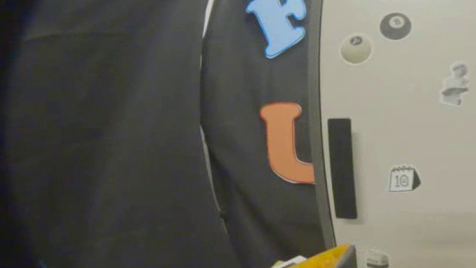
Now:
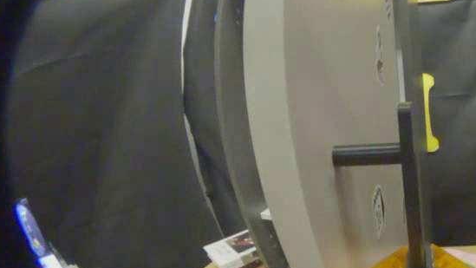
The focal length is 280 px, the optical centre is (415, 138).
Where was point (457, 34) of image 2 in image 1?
out of view
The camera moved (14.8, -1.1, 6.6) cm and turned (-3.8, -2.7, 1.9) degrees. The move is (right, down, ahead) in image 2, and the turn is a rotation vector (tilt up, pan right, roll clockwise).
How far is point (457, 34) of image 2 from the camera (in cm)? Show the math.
Match in image 1: out of view, so can't triangulate
Depth: about 90.7 cm
